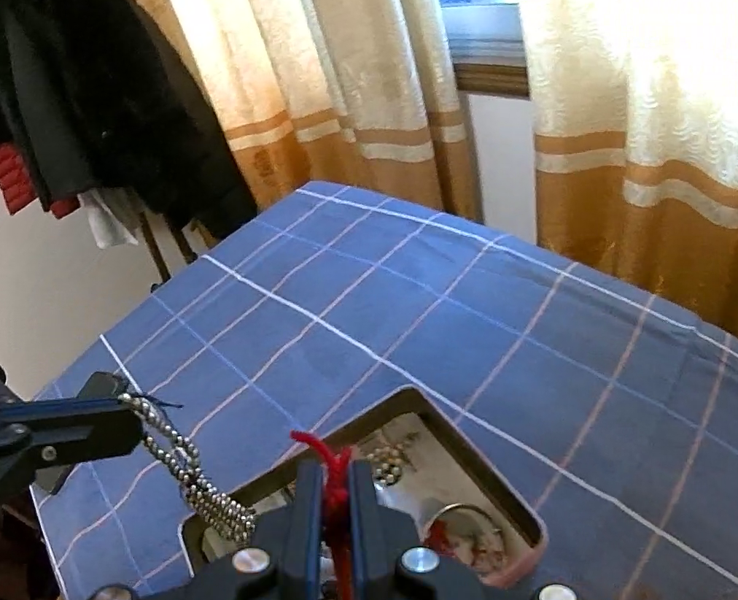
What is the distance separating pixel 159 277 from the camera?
154.9cm

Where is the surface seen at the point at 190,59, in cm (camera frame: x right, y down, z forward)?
(-46.3, -67.8, 103.0)

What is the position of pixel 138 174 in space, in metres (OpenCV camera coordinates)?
(-0.526, -0.311, 0.920)

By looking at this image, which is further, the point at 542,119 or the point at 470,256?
the point at 542,119

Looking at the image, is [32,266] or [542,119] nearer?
[542,119]

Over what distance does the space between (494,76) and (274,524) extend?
85.1 centimetres

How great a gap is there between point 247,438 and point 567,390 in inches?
10.56

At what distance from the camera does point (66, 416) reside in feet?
0.387

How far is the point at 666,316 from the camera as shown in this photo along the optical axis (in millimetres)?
347

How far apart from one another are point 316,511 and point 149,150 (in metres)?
1.051

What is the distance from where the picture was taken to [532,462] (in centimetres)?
28.9

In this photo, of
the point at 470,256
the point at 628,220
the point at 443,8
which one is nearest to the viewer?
the point at 470,256

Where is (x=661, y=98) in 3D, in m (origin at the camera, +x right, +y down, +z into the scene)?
(0.391, -0.281, 0.457)

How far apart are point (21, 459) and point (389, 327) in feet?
1.135

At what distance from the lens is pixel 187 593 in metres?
0.060

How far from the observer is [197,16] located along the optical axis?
897 mm

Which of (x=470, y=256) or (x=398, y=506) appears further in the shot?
(x=470, y=256)

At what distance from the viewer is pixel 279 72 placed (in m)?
0.924

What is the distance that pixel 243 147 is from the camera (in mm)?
1132

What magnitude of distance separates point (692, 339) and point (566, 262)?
15.4 cm

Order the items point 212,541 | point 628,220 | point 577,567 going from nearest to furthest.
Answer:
point 577,567 → point 212,541 → point 628,220

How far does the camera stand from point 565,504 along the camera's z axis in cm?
25.9

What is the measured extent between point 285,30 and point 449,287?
0.756 metres
